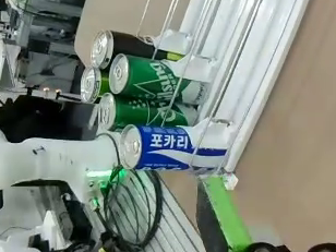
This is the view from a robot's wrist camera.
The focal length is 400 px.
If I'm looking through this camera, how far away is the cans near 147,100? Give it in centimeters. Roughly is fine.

52 centimeters

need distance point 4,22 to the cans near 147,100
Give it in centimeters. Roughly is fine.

261 centimeters

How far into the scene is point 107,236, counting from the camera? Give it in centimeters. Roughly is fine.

99 centimeters

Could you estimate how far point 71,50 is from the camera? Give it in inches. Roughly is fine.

109 inches

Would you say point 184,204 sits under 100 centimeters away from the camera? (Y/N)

Y

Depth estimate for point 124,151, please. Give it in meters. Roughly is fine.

0.46 meters

